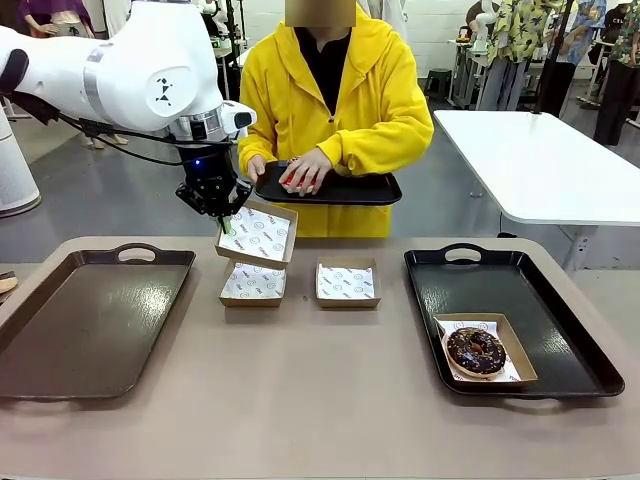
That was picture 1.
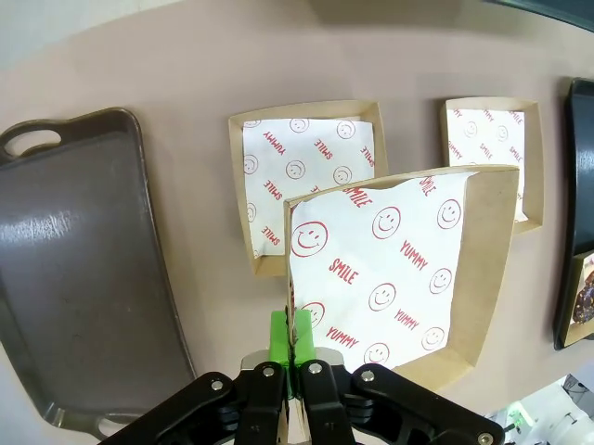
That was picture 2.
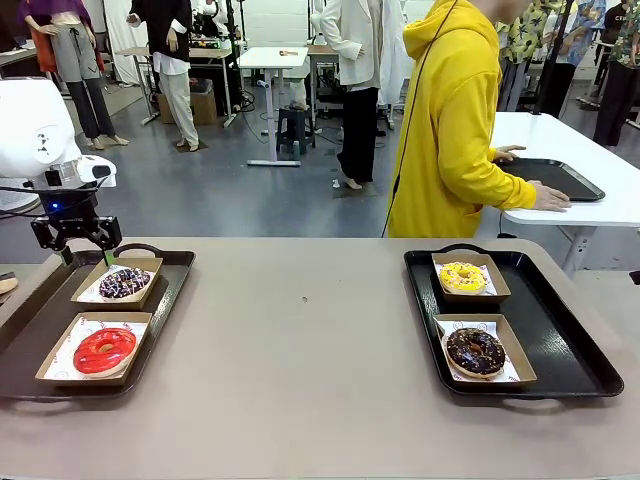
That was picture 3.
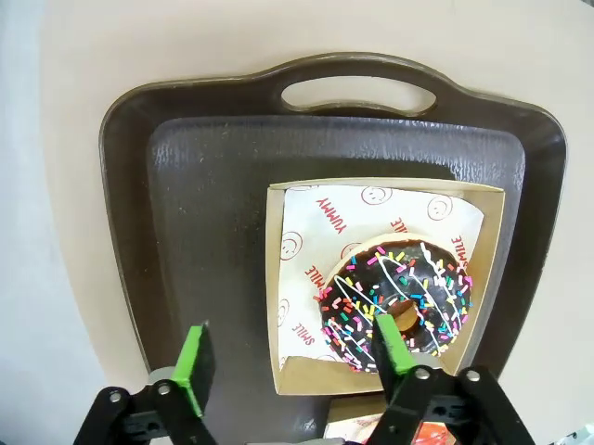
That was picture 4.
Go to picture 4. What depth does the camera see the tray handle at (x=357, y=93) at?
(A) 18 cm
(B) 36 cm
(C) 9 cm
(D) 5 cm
A
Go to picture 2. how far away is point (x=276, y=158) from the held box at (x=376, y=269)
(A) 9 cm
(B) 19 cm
B
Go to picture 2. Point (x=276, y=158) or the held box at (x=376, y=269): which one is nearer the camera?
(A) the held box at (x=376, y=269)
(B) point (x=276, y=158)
A
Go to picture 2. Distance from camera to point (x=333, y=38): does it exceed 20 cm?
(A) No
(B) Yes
B
